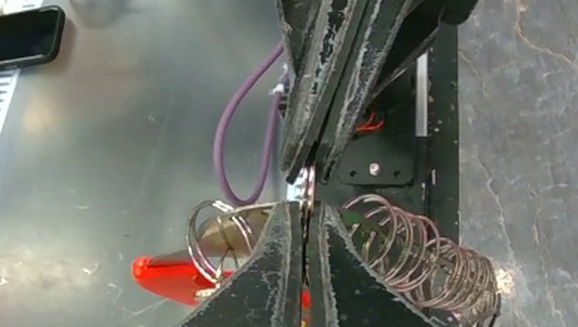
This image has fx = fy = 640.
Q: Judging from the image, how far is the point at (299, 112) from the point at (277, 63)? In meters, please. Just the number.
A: 0.539
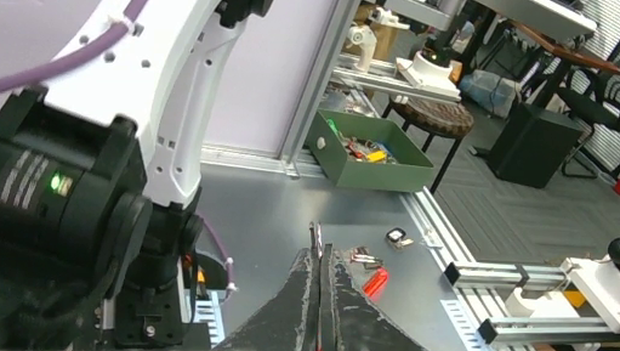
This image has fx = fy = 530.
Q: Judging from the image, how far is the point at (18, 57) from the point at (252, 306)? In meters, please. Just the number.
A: 0.466
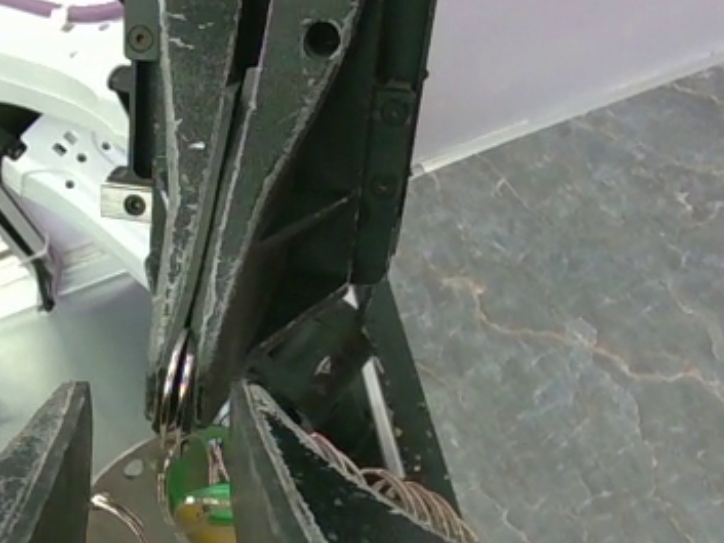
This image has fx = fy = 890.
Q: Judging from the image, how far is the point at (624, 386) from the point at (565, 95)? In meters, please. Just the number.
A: 0.316
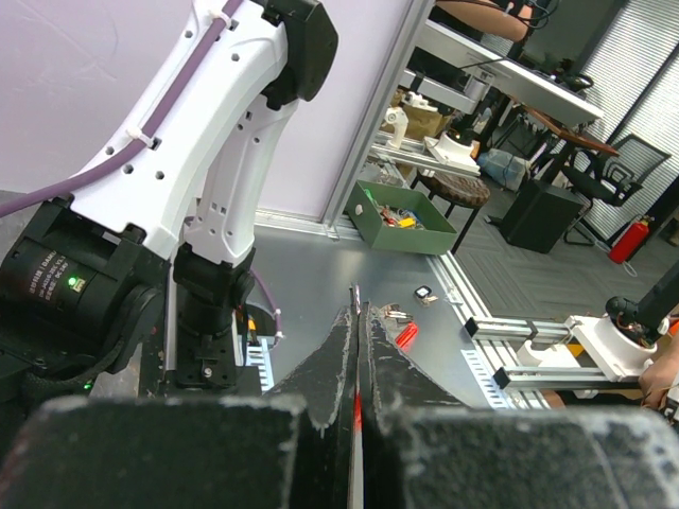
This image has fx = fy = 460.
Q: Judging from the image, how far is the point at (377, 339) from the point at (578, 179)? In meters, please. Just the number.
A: 3.990
